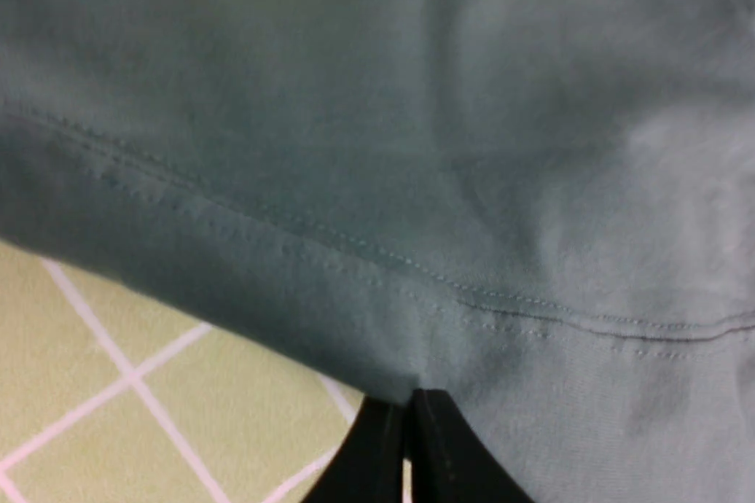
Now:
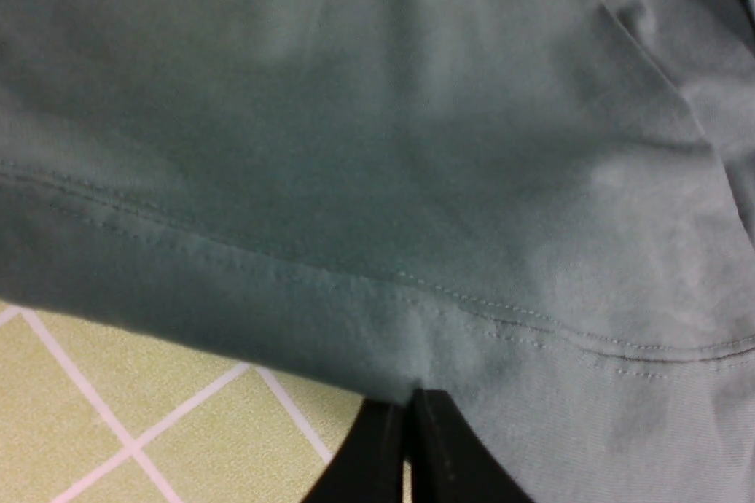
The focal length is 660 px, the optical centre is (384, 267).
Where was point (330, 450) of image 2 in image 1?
[343, 391]
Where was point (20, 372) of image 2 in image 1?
[11, 288]
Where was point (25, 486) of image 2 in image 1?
[16, 411]
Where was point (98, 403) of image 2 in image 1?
[95, 327]
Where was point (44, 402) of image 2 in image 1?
[38, 323]
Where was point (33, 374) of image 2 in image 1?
[25, 291]
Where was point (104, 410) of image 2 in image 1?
[102, 335]
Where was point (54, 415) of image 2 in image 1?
[48, 337]
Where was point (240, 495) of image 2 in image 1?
[246, 432]
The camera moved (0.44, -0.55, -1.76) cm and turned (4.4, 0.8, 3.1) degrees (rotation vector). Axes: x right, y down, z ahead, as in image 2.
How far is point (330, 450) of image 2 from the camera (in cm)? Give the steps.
In image 1: (343, 391)
Lens distortion: small
With the camera's turn undone = (343, 391) rotated by (-4.4, -0.8, -3.1) degrees = (341, 447)
Disparity in x = 341 − 330 = 11 px
Pixels from centre = 341 − 384 = -43 px
Depth = (focal length × move right − pixels from centre × move ahead) / disparity = (660 × 0.44 − (-43) × (-1.76)) / 11 = (290.4 − 75.68) / 11 = 214.72 / 11 = 19.5 cm
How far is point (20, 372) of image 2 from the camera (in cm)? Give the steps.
In image 1: (11, 288)
Lens distortion: small
With the camera's turn undone = (11, 288) rotated by (-4.4, -0.8, -3.1) degrees = (-1, 360)
Disparity in x = -1 − 20 = -21 px
Pixels from centre = -1 − 384 = -385 px
Depth = (focal length × move right − pixels from centre × move ahead) / disparity = (660 × 0.44 − (-385) × (-1.76)) / (-21) = (290.4 − 677.6) / (-21) = -387.2 / (-21) = 18.4 cm
